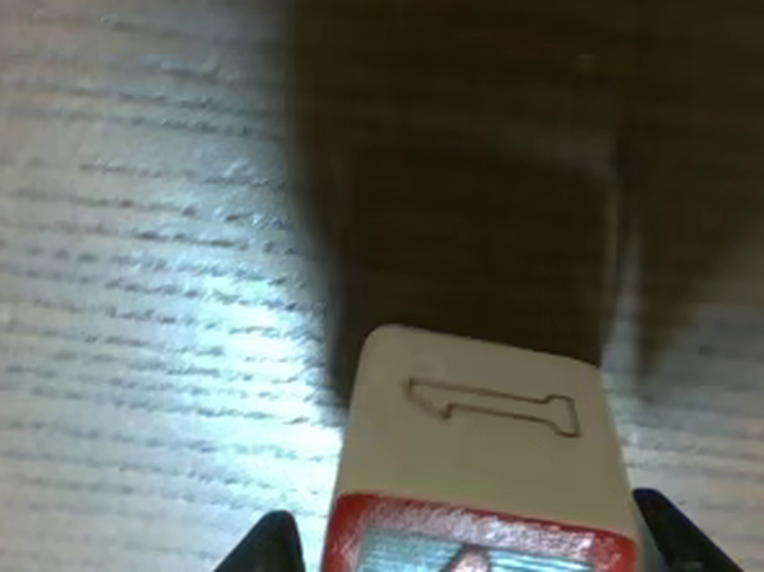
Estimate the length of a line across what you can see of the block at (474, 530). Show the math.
Real size ≈ 3.0 cm
Edges: (332, 505), (635, 560)
Size in pixels = sqrt((635 - 332)^2 + (560 - 505)^2) = 308 px
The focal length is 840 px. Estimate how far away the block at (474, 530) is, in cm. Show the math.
Depth = focal length * real size / size in pixels = 840 * 3.0 / 308 = 8.2 cm
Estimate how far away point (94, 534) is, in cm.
12.0
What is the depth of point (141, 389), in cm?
10.9
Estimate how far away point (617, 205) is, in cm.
9.6
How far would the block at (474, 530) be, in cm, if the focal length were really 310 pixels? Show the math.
Depth = focal length * real size / size in pixels = 310 * 3.0 / 308 = 3.0 cm
